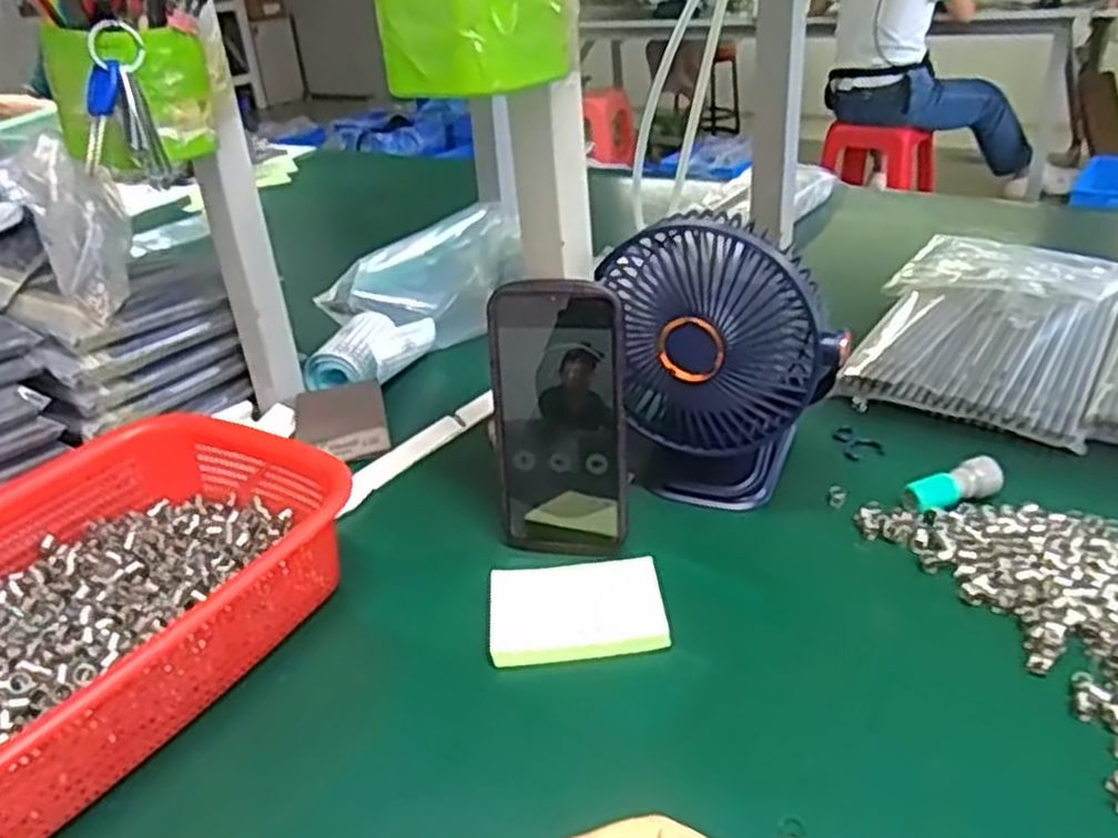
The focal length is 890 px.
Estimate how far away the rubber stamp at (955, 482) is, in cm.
56.1
